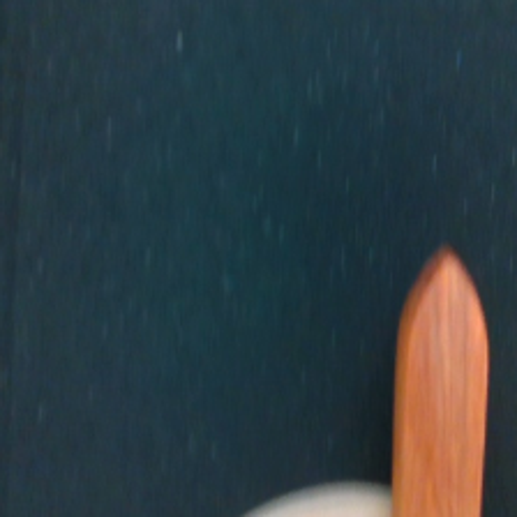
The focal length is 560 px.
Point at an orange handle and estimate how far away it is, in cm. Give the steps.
Position in the image: (441, 347)
Edges: (395, 381), (485, 383)
Span in pixels = √((485 - 395)² + (383 - 381)²) = 90 px
True span ≈ 1.7 cm
Depth = focal length · true span / span in pixels = 560 · 1.7 / 90 = 10.6 cm
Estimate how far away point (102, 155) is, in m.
0.134
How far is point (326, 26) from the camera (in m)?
0.133
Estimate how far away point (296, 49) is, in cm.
13.3
